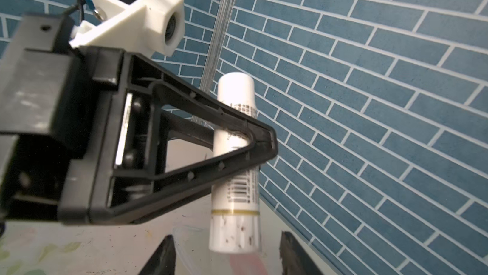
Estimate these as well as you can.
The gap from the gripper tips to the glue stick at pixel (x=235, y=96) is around 7.1 centimetres.
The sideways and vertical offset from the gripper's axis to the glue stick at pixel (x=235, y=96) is 0.8 centimetres to the right and 5.1 centimetres up.
